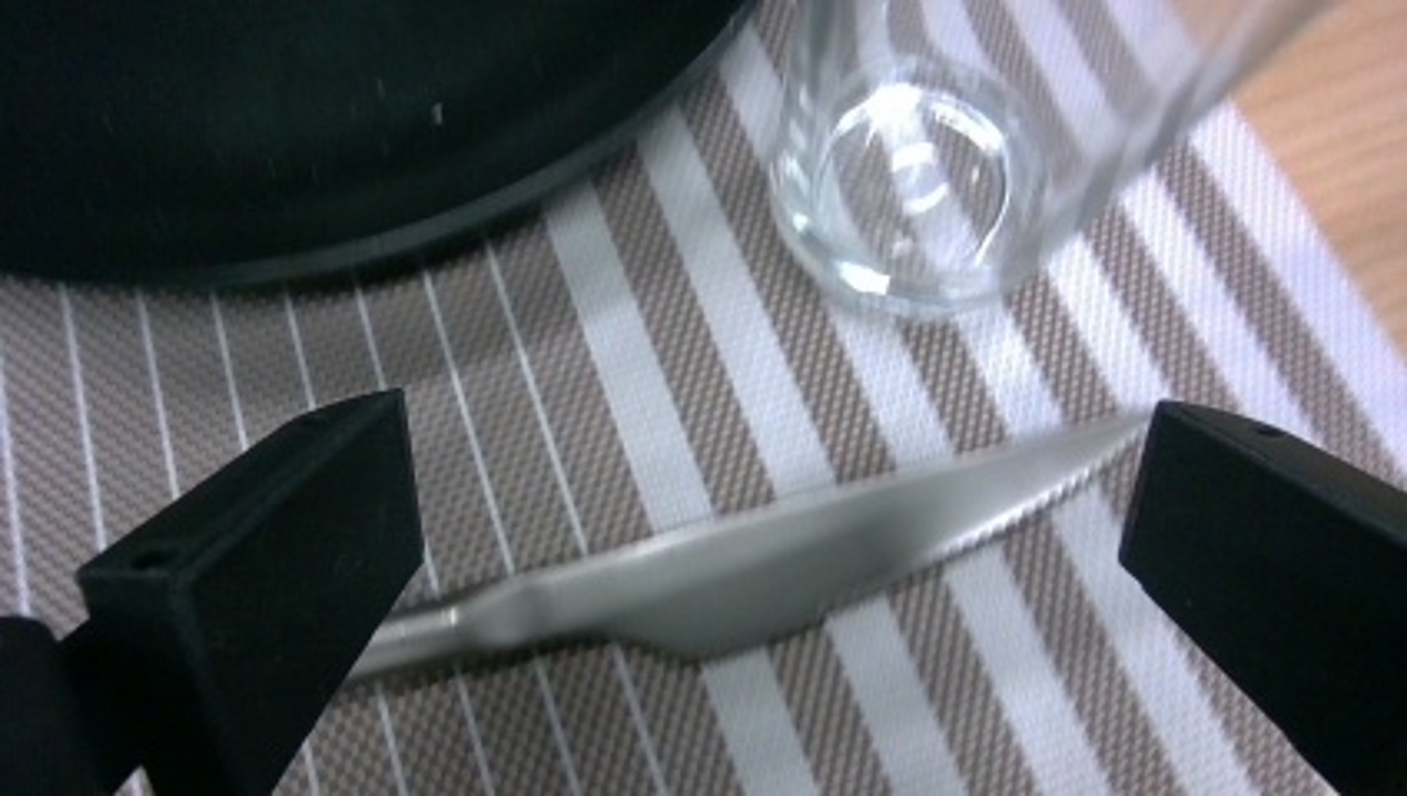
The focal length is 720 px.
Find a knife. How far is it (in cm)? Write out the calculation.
Position in the image: (781, 555)
Edges: (736, 514), (772, 638)
Size in the image = sqrt((772 - 736)^2 + (638 - 514)^2) = 129 px
Real size: about 2.2 cm
Depth = focal length * real size / size in the image = 720 * 2.2 / 129 = 12.3 cm
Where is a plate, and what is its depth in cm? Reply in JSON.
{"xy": [333, 114], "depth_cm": 14.1}
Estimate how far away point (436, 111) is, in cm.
14.1
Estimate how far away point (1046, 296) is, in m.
0.14
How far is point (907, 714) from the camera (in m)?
0.12
